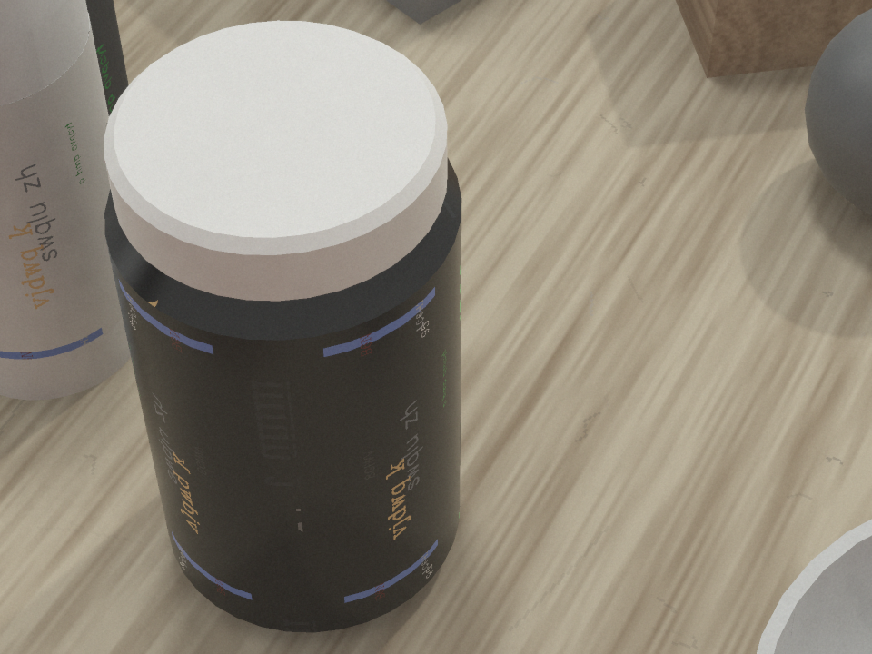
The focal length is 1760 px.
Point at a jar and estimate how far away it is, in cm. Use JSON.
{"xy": [293, 316], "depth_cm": 29.5}
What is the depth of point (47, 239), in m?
0.38
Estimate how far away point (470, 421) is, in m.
0.41
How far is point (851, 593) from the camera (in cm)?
34.1
